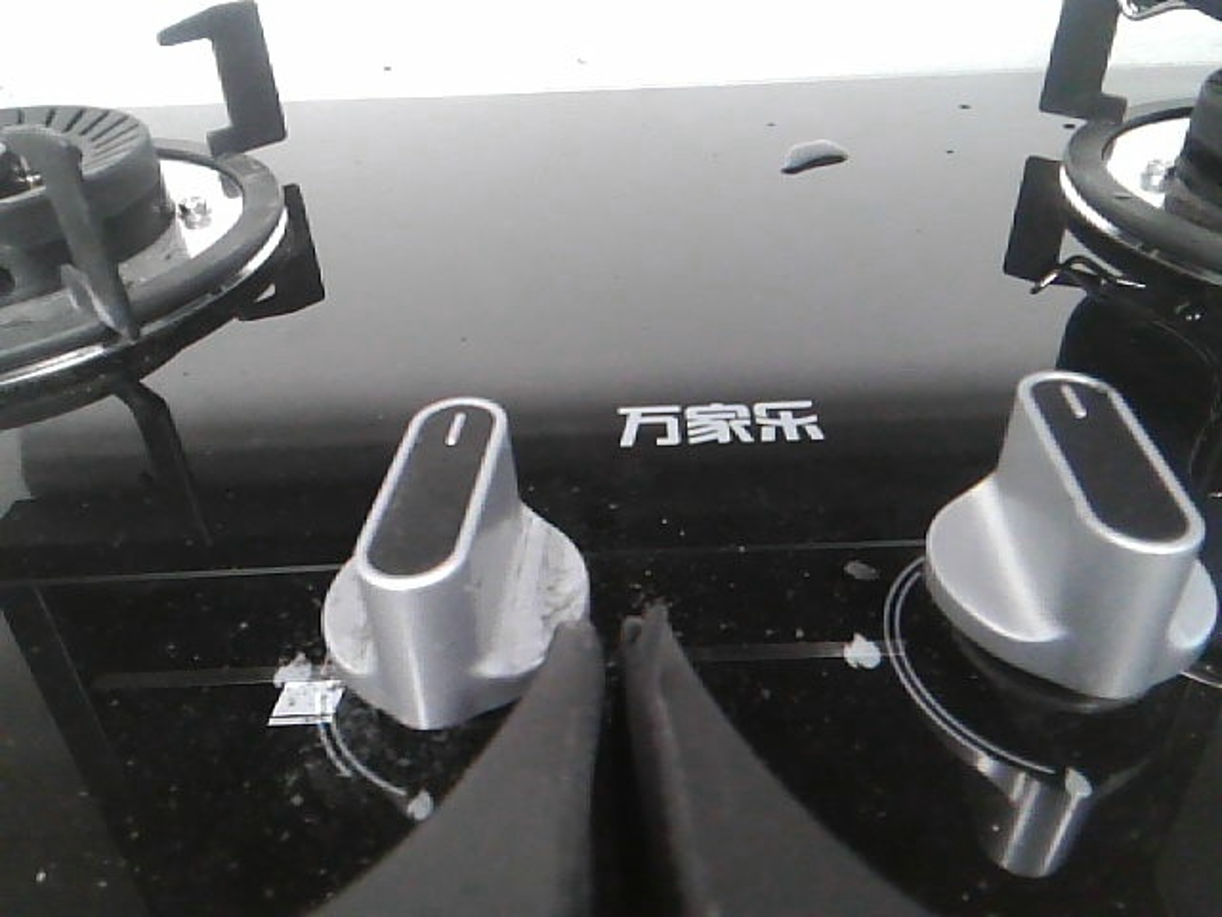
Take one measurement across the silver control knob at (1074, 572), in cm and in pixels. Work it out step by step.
Actual span ≈ 3.9 cm
Edge pixels: (1017, 665), (1154, 447)
Span in pixels = √((1154 - 1017)² + (665 - 447)²) = 257 px
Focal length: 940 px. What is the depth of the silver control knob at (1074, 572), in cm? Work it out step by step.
Depth = focal length · actual span / span in pixels = 940 · 3.9 / 257 = 14.3 cm
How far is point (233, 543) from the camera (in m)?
0.197
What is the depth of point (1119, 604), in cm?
13.2
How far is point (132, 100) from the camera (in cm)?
52.6
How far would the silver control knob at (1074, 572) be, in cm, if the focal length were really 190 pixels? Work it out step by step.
Depth = focal length · actual span / span in pixels = 190 · 3.9 / 257 = 2.9 cm
